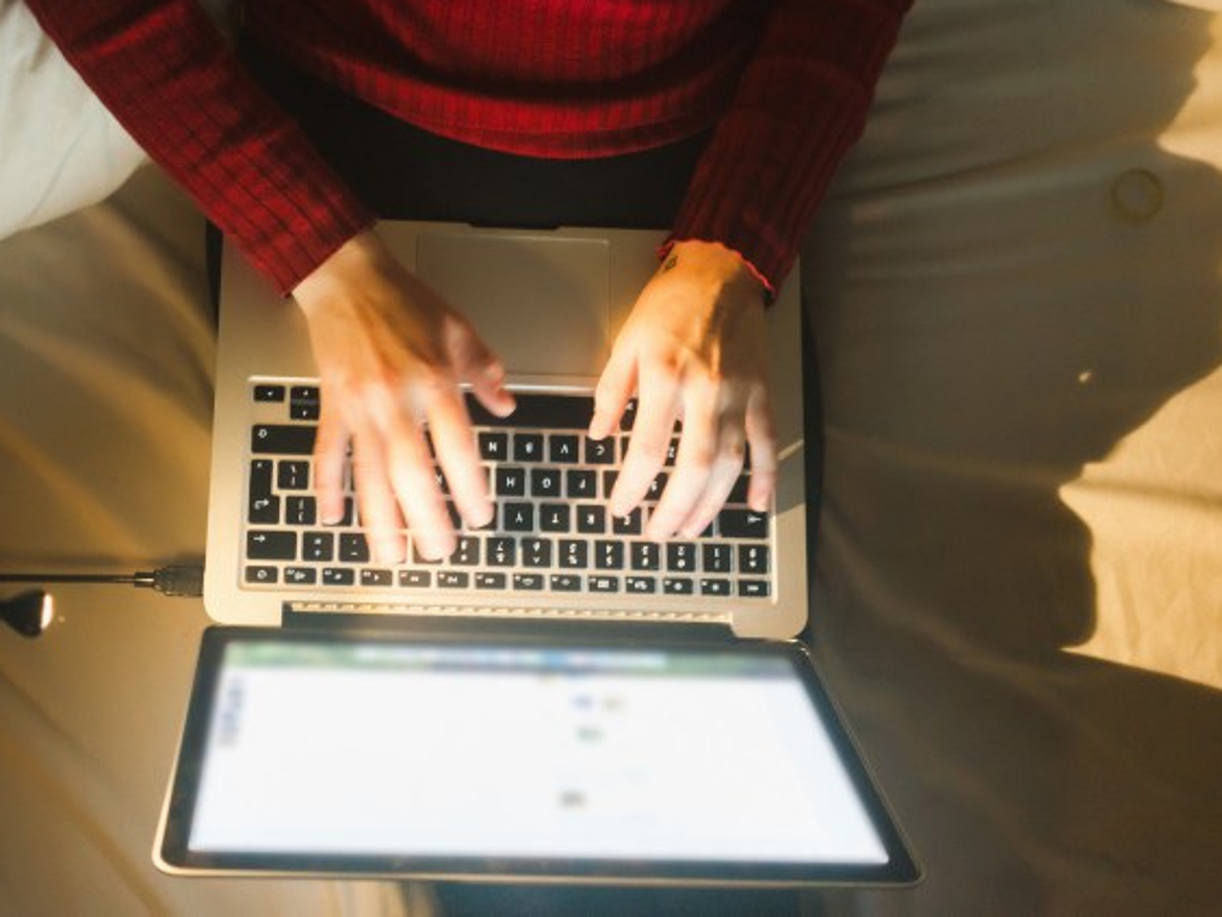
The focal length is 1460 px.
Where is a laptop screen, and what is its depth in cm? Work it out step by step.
Pixel: (518, 759)
Endpoints: (187, 746), (869, 785)
Size in pixels = sqrt((869 - 187)^2 + (785 - 746)^2) = 683 px
True size ≈ 30.3 cm
Depth = focal length * true size / size in pixels = 1460 * 30.3 / 683 = 64.8 cm
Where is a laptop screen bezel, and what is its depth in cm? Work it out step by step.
Pixel: (518, 863)
Endpoints: (180, 746), (882, 798)
Size in pixels = sqrt((882 - 180)^2 + (798 - 746)^2) = 704 px
True size ≈ 29.6 cm
Depth = focal length * true size / size in pixels = 1460 * 29.6 / 704 = 61.4 cm
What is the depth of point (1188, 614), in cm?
74.3
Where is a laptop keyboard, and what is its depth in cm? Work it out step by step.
Pixel: (521, 530)
Endpoints: (248, 495), (768, 543)
Size in pixels = sqrt((768 - 248)^2 + (543 - 495)^2) = 522 px
True size ≈ 26.4 cm
Depth = focal length * true size / size in pixels = 1460 * 26.4 / 522 = 73.8 cm
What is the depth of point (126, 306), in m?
0.848
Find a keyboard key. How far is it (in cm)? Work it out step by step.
Pixel: (538, 412)
Endpoints: (466, 412), (590, 410)
Size in pixels = sqrt((590 - 466)^2 + (412 - 410)^2) = 124 px
True size ≈ 6.4 cm
Depth = focal length * true size / size in pixels = 1460 * 6.4 / 124 = 75.4 cm
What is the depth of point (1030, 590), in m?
0.774
